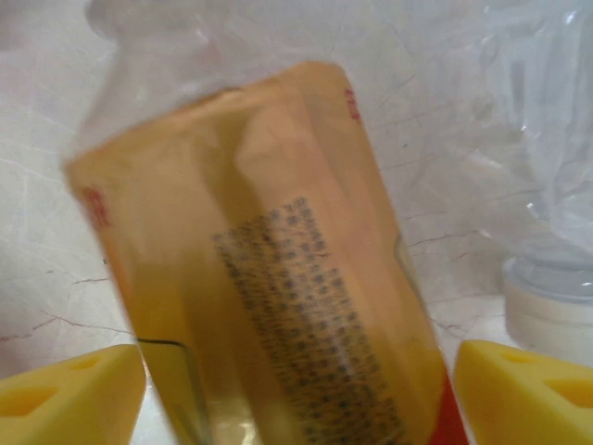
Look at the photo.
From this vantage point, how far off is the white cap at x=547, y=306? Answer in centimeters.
~9.5 centimetres

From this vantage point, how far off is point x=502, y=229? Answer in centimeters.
~12.1 centimetres

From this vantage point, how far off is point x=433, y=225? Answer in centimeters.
~12.1 centimetres

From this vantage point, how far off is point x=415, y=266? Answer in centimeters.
~12.4 centimetres

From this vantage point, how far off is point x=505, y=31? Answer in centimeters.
~10.9 centimetres

